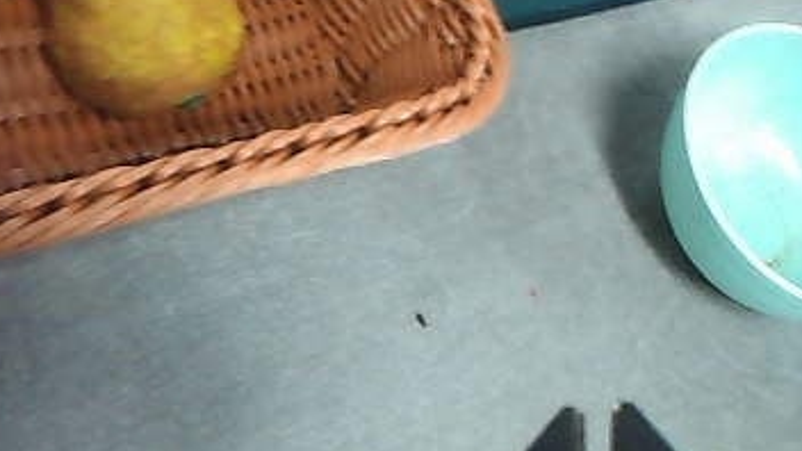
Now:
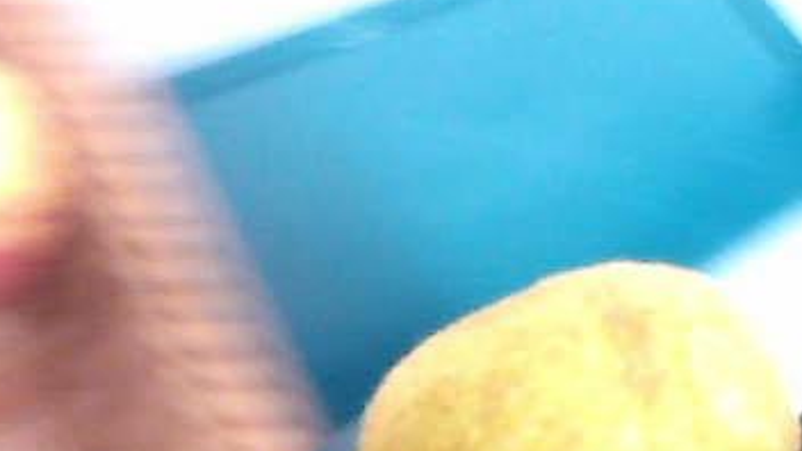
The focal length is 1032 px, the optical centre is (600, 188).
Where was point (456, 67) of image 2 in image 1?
out of view
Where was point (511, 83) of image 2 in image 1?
out of view
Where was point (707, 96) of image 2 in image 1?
out of view
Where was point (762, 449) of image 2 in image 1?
moved
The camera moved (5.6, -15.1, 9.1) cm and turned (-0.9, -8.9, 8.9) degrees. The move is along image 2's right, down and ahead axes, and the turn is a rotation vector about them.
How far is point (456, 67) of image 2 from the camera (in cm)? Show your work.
In image 1: out of view, so can't triangulate
Estimated depth ≈ 38.7 cm
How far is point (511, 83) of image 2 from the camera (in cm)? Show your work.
In image 1: out of view, so can't triangulate
Estimated depth ≈ 39.0 cm
